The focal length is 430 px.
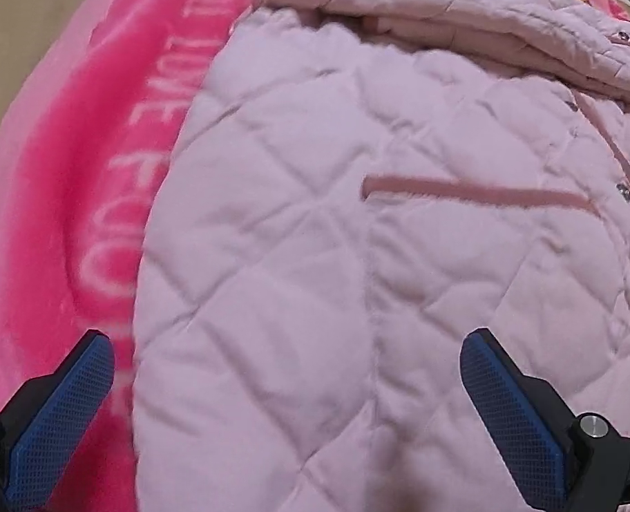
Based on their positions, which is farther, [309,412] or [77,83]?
[77,83]

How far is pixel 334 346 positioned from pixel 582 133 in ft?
0.834

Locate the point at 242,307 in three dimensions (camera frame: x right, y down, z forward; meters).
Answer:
(-0.026, 0.019, 0.156)

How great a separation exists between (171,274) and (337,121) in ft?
0.382

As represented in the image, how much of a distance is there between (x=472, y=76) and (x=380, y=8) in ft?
0.277

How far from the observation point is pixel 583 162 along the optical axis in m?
0.235

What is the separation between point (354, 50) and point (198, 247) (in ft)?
0.630

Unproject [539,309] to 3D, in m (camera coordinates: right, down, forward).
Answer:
(0.098, 0.025, 0.166)

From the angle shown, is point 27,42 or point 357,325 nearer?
point 357,325

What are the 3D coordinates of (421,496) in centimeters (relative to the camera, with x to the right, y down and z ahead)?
(4.1, 9.0, 13.8)

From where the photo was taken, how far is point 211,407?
13.6 cm

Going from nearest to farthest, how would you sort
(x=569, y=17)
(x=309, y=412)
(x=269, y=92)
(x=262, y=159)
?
(x=309, y=412), (x=262, y=159), (x=269, y=92), (x=569, y=17)

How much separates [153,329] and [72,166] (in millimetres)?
111

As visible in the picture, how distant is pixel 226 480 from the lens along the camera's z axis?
12.2 cm

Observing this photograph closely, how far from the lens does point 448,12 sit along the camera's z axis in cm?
27.5

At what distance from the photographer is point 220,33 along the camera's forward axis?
12.62 inches

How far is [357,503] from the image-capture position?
138 millimetres

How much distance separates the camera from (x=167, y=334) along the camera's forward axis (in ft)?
0.485

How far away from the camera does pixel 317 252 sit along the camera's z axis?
172mm

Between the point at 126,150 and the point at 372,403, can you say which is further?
the point at 126,150

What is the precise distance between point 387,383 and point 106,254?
13.6 centimetres

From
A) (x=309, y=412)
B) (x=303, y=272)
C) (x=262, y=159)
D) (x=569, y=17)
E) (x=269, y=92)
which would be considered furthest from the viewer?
(x=569, y=17)

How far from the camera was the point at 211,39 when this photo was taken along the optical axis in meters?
0.313
